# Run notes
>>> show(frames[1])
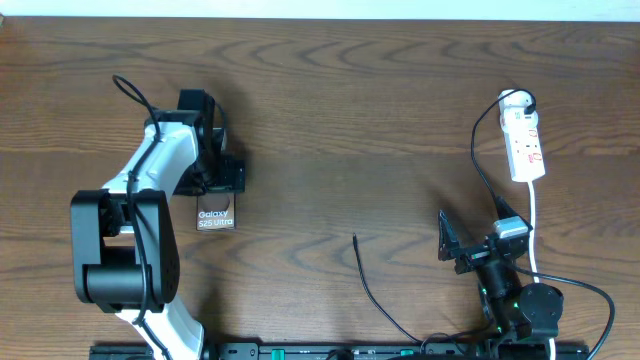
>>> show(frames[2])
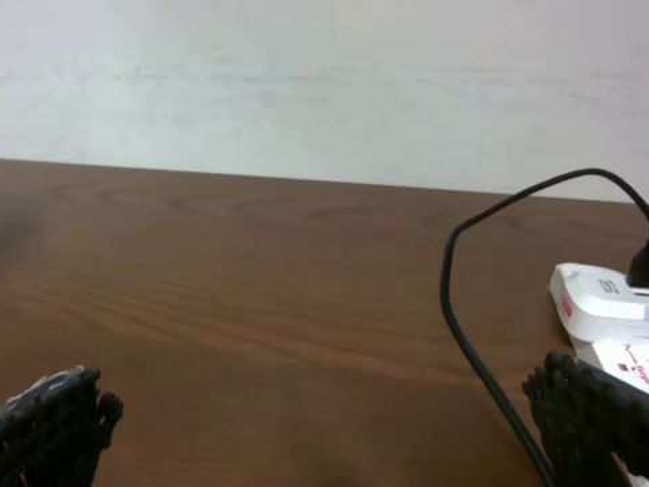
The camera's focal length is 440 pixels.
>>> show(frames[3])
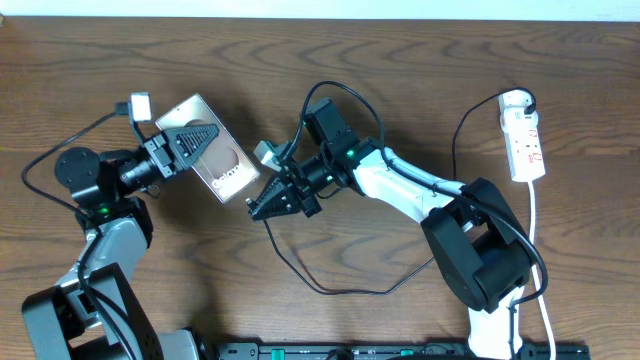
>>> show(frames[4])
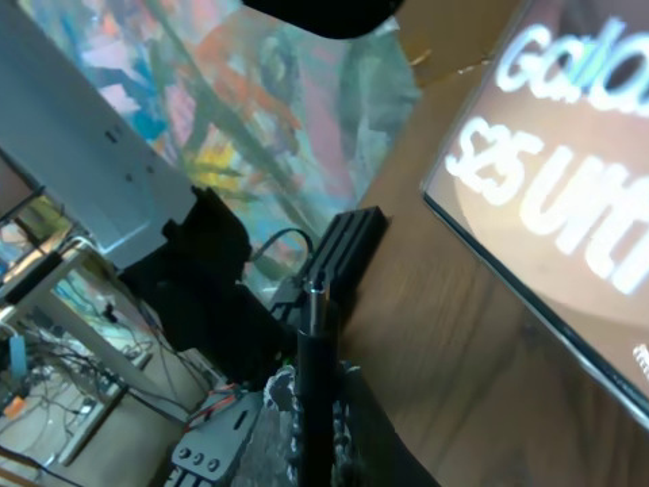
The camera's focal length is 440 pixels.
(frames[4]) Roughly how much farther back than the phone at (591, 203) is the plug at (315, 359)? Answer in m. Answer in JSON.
{"estimate_m": 0.026}

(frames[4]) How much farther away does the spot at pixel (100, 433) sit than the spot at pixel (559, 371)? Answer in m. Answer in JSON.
{"estimate_m": 1.898}

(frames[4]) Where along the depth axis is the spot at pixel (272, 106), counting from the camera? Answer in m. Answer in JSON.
{"estimate_m": 0.952}

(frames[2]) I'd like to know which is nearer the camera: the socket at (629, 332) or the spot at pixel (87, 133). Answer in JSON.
{"estimate": "socket at (629, 332)"}

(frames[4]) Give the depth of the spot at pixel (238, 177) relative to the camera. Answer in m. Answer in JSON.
{"estimate_m": 1.177}

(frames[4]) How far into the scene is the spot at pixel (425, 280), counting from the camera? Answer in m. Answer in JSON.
{"estimate_m": 0.378}

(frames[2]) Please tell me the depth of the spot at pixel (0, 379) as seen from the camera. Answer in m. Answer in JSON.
{"estimate_m": 0.316}

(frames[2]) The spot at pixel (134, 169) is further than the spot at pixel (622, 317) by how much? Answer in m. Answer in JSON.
{"estimate_m": 0.370}

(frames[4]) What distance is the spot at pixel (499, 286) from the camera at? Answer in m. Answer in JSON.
{"estimate_m": 0.329}

